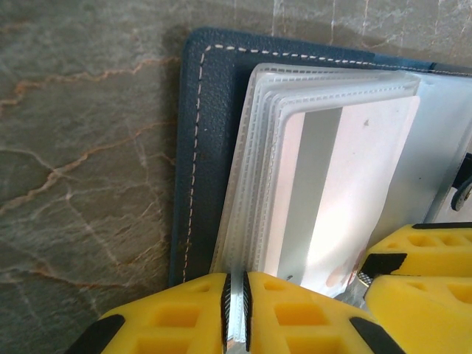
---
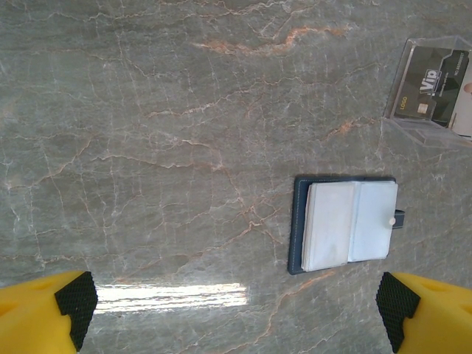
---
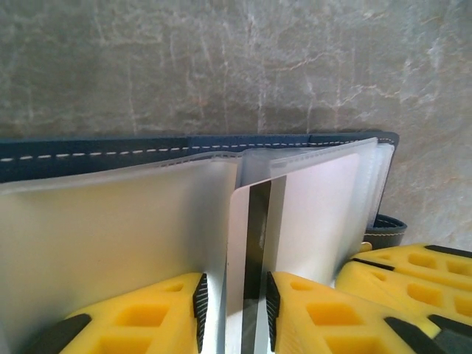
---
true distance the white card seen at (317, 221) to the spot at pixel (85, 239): 0.070 m
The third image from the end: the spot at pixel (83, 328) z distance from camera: 0.073 m
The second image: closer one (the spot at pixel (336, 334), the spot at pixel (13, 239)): the spot at pixel (13, 239)
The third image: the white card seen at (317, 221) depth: 0.098 m
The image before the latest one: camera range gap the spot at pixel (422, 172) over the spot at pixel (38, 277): 0.191 m
